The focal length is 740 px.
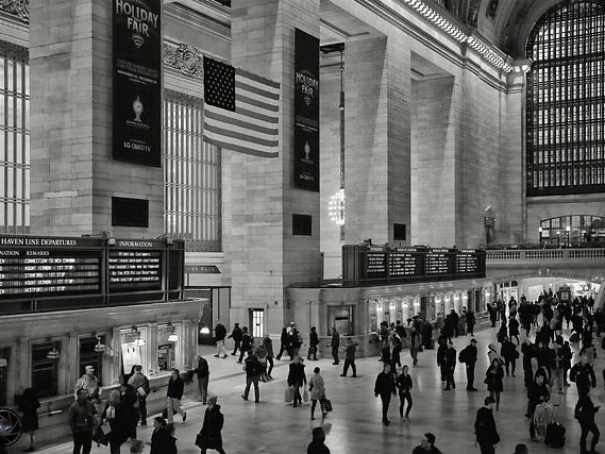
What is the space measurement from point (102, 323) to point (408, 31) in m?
24.1

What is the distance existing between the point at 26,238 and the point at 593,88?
4665 centimetres

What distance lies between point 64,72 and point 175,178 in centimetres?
1491

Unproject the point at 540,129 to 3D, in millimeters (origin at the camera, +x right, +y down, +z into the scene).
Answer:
(16973, -6971, 52688)

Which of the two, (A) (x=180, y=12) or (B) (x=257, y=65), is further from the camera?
(A) (x=180, y=12)

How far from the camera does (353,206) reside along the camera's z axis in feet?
106

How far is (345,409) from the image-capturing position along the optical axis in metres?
15.8

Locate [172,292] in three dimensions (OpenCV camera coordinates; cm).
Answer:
(-300, 152, 1715)

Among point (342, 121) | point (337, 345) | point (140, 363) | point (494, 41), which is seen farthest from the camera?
point (494, 41)

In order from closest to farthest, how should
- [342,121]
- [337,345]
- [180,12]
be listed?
[337,345], [180,12], [342,121]

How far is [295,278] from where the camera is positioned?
24691mm

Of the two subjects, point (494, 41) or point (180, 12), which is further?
point (494, 41)

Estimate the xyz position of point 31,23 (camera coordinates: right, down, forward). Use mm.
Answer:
(-6701, -5020, 18391)

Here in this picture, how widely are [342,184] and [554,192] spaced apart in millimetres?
20017

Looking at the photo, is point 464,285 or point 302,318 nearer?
point 302,318

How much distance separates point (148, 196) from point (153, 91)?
8.57 ft

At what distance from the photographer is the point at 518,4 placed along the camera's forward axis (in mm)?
51082

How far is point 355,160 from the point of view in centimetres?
3239

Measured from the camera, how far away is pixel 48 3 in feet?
59.1

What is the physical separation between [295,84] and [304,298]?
7101 millimetres

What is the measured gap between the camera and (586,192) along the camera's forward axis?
51194 millimetres

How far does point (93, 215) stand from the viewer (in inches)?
682

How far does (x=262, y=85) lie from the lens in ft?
67.9
